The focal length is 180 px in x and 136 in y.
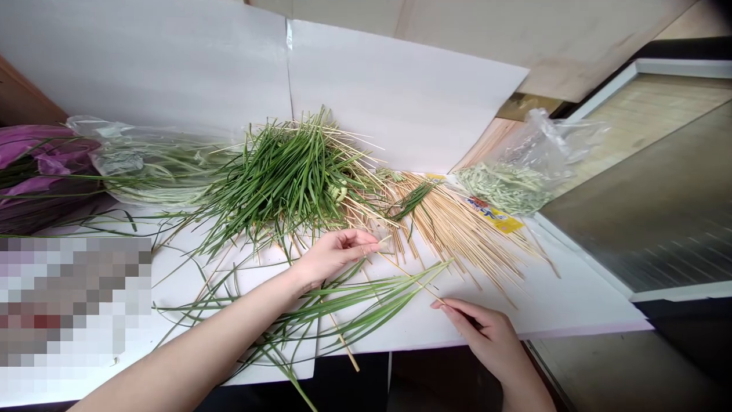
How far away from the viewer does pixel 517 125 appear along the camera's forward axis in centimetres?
53.5

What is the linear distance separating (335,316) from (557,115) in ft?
2.601

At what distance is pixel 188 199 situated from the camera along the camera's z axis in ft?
1.156

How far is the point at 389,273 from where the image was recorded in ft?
1.062

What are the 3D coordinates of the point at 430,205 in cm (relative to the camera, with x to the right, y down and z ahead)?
(16.7, -0.1, 49.0)

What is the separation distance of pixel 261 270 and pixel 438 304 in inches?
10.79

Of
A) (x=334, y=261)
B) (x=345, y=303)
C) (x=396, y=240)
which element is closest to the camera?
(x=334, y=261)

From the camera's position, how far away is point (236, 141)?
17.29 inches

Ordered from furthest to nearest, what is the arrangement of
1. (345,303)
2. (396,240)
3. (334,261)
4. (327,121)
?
(327,121) > (396,240) > (345,303) > (334,261)

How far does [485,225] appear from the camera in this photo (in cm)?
46.2

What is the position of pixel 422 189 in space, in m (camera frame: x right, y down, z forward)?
(0.159, -0.061, 0.529)

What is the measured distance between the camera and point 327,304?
24.8 cm

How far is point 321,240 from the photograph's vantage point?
0.797 ft

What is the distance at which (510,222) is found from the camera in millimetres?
499

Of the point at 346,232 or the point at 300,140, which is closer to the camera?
the point at 346,232

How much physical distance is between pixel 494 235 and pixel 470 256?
0.113 m

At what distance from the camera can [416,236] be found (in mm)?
405

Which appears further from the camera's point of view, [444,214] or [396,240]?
[444,214]

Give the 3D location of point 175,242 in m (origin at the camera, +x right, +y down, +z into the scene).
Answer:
(-0.321, 0.083, 0.296)

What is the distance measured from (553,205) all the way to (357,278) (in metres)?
0.605

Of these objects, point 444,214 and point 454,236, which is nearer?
point 454,236

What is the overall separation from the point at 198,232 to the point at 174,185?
14.8 centimetres

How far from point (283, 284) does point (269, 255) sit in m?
0.132
